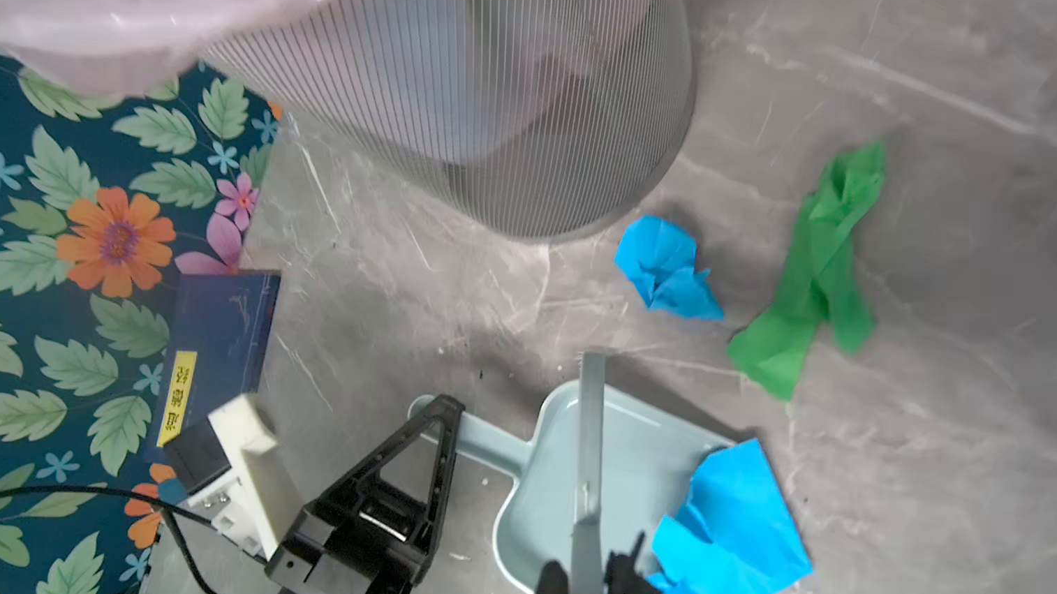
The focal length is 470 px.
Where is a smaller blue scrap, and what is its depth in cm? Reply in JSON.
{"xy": [665, 269], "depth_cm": 30.7}
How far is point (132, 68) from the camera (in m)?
0.15
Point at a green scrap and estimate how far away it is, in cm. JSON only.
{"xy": [817, 275], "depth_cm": 24.9}
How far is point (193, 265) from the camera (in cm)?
54.9
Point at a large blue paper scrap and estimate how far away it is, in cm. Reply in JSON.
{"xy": [730, 535], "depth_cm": 26.0}
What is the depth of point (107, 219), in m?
0.48
